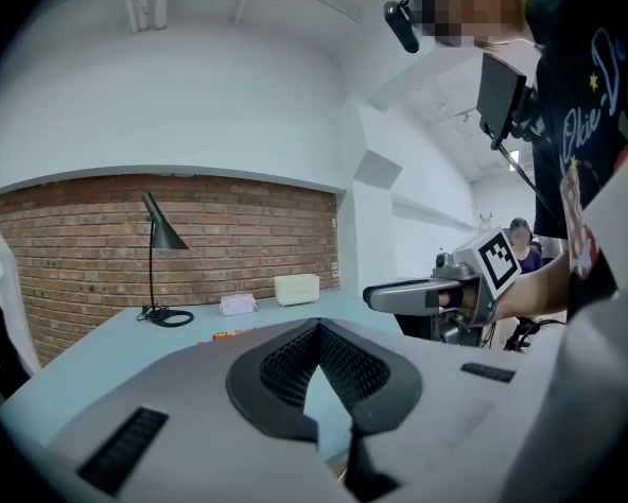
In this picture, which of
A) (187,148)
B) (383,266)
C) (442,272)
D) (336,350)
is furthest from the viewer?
(383,266)

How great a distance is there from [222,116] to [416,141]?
7.465 feet

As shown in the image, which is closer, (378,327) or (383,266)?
(378,327)

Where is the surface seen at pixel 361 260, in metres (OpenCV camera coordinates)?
(0.290, 0.057, 0.961)

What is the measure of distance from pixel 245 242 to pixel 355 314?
64.2 centimetres

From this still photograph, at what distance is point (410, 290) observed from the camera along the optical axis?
160 millimetres

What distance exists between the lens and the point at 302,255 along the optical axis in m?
0.982

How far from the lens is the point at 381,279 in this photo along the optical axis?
104.1 centimetres

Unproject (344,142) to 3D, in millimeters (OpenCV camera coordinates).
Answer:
(207, -749, 953)

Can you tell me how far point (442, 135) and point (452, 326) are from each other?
3.659 metres

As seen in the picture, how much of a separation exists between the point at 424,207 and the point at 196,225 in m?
2.141

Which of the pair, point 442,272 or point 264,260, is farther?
point 264,260

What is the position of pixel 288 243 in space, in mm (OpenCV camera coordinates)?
(-153, -46, 935)

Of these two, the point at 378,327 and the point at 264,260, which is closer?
the point at 378,327

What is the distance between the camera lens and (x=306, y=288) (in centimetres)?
74.2

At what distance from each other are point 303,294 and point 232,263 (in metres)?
0.399

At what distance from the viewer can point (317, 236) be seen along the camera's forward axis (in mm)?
1035

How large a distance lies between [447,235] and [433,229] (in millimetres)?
674

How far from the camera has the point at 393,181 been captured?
1.071 m

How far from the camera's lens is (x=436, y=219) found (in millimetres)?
2036

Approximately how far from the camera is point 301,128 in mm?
827

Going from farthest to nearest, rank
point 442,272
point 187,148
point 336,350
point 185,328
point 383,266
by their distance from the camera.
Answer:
point 383,266, point 187,148, point 185,328, point 442,272, point 336,350

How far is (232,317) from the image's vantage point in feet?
1.921
